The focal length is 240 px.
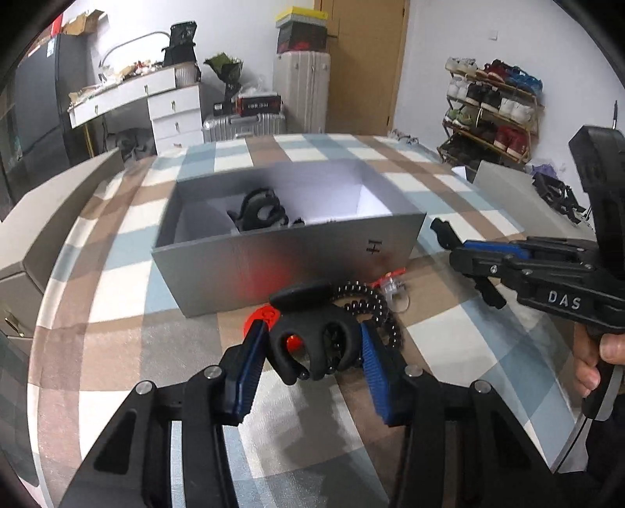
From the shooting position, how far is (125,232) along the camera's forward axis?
0.719 ft

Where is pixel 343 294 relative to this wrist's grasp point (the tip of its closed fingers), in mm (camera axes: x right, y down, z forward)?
(23, -14, 47)

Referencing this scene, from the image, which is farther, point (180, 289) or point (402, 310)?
point (402, 310)

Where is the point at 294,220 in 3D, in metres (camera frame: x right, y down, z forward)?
(-0.018, -0.047, 0.240)

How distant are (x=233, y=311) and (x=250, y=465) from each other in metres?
0.106

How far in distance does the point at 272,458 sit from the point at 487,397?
0.109m

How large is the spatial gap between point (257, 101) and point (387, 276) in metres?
1.313

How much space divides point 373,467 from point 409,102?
2470 millimetres

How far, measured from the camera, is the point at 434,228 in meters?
0.182

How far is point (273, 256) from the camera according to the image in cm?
14.1

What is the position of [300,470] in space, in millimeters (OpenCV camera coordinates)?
(-7, 109, 94)

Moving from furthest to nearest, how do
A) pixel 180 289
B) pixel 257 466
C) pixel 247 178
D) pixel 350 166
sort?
1. pixel 350 166
2. pixel 247 178
3. pixel 180 289
4. pixel 257 466

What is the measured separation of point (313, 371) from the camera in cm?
10.1

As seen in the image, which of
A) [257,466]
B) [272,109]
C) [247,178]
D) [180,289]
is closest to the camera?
[257,466]

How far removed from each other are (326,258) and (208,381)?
0.356ft

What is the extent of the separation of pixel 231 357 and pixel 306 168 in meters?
0.177

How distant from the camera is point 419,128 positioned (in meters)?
1.743

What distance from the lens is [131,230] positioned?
0.727 ft

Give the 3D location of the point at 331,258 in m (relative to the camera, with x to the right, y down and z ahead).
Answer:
(0.013, -0.006, 0.159)

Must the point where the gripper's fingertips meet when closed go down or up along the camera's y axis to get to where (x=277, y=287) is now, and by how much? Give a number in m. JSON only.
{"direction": "up", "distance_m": 0.021}

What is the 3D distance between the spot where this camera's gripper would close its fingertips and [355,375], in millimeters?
43

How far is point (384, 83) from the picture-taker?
1.696m

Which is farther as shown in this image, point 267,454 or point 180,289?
point 180,289

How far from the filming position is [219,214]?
0.207m

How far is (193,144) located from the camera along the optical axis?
1281 millimetres

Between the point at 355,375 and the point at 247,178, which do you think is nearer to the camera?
the point at 355,375

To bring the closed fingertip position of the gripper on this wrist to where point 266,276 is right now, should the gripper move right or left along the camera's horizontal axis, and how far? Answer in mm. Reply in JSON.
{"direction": "left", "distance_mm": 29}
